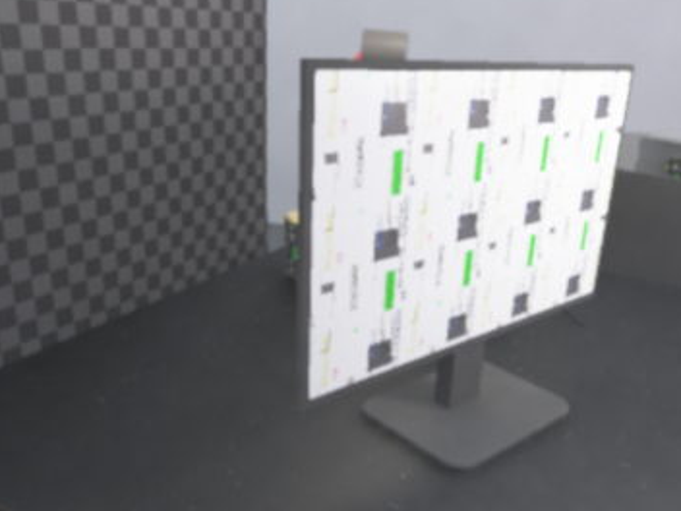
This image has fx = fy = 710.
**Question:** I'm trying to figure out if point (453, 90) or point (416, 393) is closer to the camera. Which?
A: point (416, 393)
B: point (453, 90)
**Answer:** B

**Question:** Which of the two, point (589, 277) or the monitor at (447, 235), is further from the camera?
A: point (589, 277)
B: the monitor at (447, 235)
**Answer:** A

**Question:** I want to know how far point (505, 196) is from the camera.
A: 1067mm
B: 762mm
**Answer:** B

**Question:** How far does the camera sit from point (562, 82)?
A: 239mm
B: 429mm
C: 771mm
**Answer:** C

**Question:** Checking: how far is the monitor at (447, 235) from point (562, 82)?
A: 224mm
B: 440mm
C: 314mm
**Answer:** A

